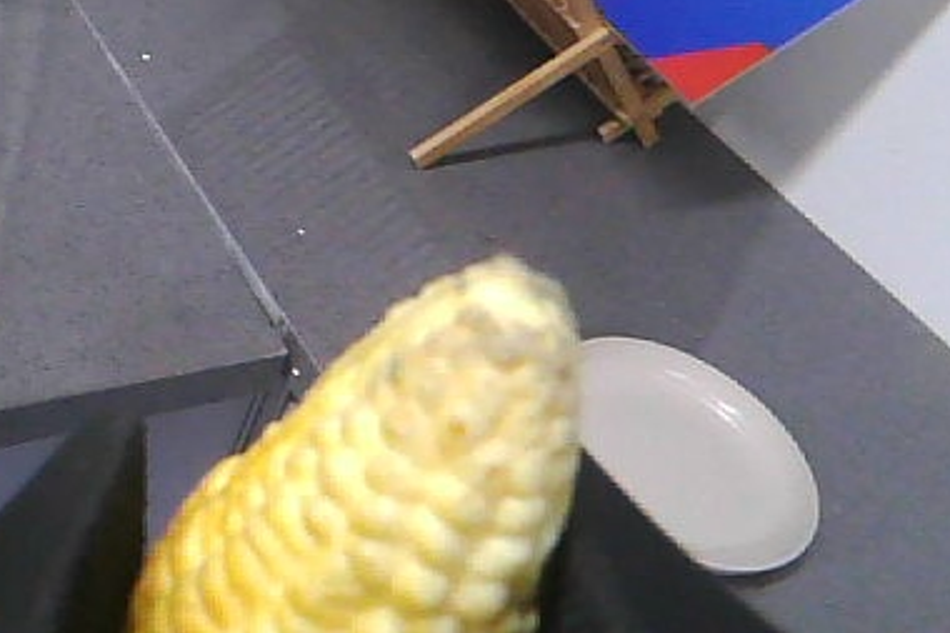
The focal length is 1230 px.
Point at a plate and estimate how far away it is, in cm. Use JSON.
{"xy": [701, 449], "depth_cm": 87.9}
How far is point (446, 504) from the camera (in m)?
0.093
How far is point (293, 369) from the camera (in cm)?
85.9
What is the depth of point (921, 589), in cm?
84.9
